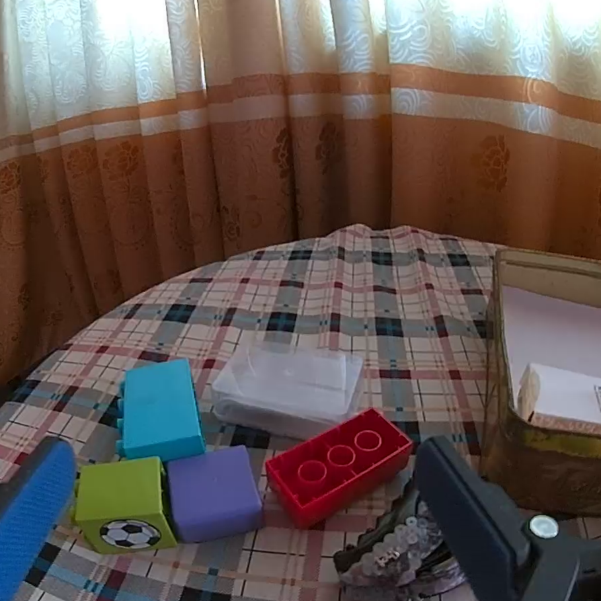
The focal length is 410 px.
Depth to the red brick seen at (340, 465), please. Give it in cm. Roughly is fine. about 17 cm
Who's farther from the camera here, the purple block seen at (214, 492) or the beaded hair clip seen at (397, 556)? the purple block
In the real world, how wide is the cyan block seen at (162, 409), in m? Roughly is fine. about 0.04 m
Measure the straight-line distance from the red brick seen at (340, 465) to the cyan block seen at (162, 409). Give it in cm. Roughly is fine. about 9 cm
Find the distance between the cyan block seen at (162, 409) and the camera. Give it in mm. about 201 mm
